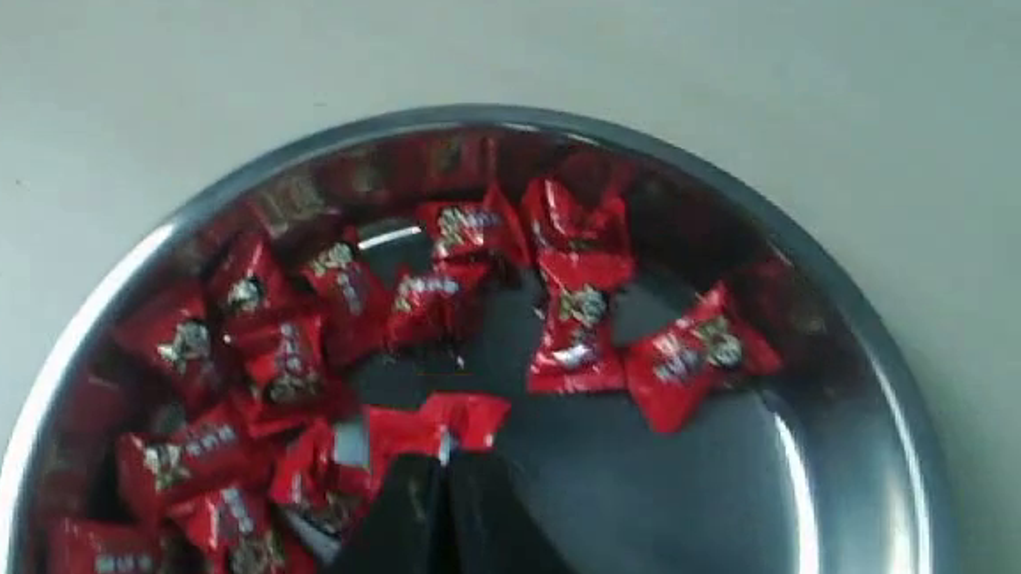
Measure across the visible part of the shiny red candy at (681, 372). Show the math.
Real size ≈ 3.9 cm
Endpoints: (637, 404), (748, 326)
Size in pixels = √((748 − 637)² + (404 − 326)²) = 136 px
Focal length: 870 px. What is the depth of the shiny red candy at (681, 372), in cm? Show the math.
Depth = focal length × real size / size in pixels = 870 × 3.9 / 136 = 24.9 cm
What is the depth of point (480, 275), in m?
0.266
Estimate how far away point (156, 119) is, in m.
0.318
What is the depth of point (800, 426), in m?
0.250
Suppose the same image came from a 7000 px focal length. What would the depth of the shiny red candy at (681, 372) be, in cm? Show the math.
Depth = focal length × real size / size in pixels = 7000 × 3.9 / 136 = 200.7 cm
